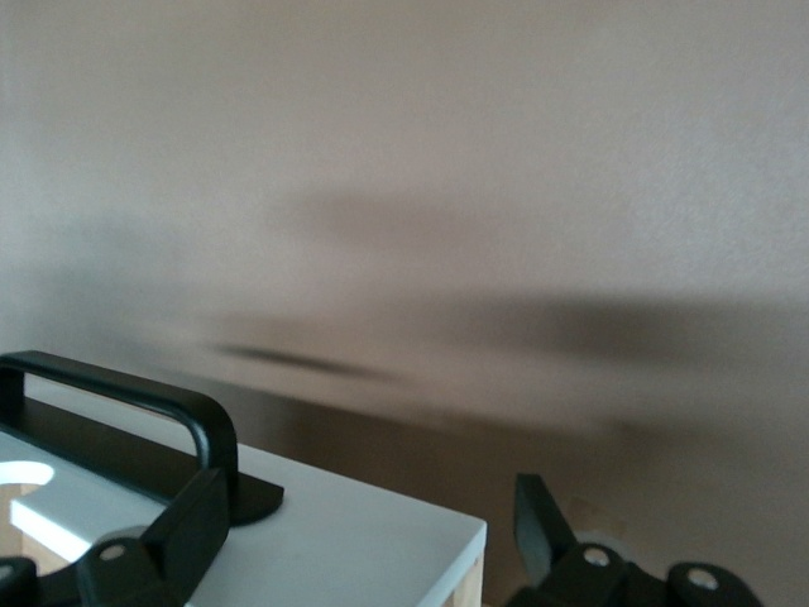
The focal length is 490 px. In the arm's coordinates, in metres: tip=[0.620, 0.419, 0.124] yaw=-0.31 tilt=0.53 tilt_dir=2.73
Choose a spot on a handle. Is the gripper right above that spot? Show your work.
Handle: pixel (140, 396)
Where the gripper would land: (500, 397)
Error right in the image ~ -0.079 m
Error up in the image ~ 0.027 m
Image right, in the arm's axes = (cos(yaw), sin(yaw)) = (cos(-0.31), sin(-0.31)) = (0.952, -0.305)
Image up, in the arm's axes = (-sin(yaw), cos(yaw)) = (0.305, 0.952)
Move = error right * image right + error up * image up = -0.079 * (0.952, -0.305) + 0.027 * (0.305, 0.952) = (-0.067, 0.050) m
Goal = tip + move = (0.620, 0.419) + (-0.067, 0.050) = (0.553, 0.469) m
Length of the move = sqrt((-0.067)**2 + 0.050**2) = 0.084 m
Lined up (within 0.02 m)? 0.084 >= 0.02, so no
